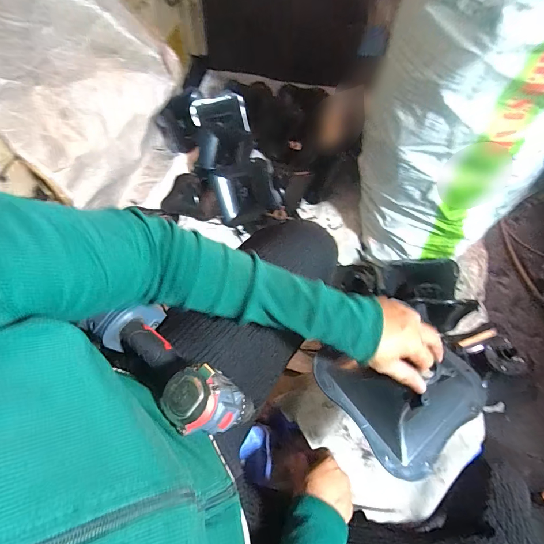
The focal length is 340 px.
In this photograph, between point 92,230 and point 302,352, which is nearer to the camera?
point 92,230

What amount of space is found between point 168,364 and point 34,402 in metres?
0.193

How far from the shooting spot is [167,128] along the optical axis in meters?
1.213

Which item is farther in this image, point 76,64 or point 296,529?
point 76,64

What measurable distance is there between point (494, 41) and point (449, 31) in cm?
6.9

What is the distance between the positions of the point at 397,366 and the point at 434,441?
13.1 centimetres

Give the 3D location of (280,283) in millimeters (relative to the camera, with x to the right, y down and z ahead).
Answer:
(9, 12, 367)

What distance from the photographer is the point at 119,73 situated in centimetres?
96.4

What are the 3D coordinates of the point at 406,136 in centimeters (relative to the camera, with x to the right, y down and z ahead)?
(26.8, -27.1, 68.0)

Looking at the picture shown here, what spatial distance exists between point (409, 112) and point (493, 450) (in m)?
0.666

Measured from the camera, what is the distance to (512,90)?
0.528 meters

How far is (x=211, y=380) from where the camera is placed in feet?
1.100

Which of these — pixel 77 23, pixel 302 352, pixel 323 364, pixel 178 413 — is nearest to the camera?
pixel 178 413

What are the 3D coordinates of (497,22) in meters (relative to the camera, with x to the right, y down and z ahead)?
(0.301, -0.334, 0.456)

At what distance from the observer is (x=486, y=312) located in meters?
0.940

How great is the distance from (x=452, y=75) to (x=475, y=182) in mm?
236

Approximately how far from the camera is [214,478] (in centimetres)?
32.4

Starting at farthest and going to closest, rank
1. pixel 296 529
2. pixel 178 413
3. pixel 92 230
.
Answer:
pixel 296 529, pixel 178 413, pixel 92 230

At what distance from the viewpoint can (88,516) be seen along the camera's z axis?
0.166 metres

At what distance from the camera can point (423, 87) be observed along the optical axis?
58.9cm

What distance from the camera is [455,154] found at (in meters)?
0.644

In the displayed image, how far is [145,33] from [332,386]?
119.8 centimetres

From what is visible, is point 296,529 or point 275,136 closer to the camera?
point 296,529
